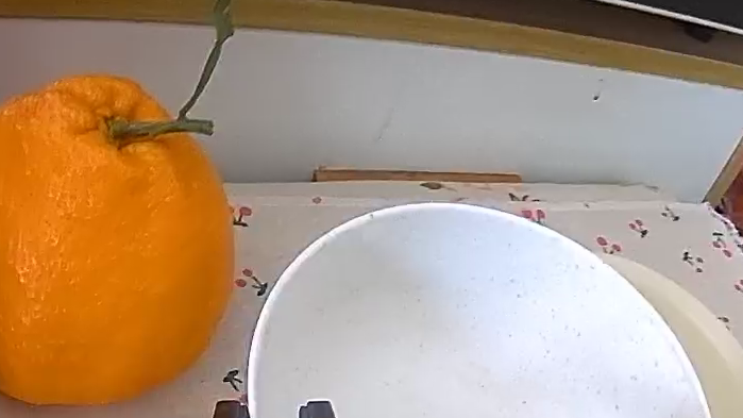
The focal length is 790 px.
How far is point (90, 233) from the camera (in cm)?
19.0
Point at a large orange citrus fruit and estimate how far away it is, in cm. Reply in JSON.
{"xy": [81, 250], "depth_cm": 19.0}
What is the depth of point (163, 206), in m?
0.20
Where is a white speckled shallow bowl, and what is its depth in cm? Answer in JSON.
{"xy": [477, 356], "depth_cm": 19.2}
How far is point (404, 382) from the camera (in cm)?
18.5
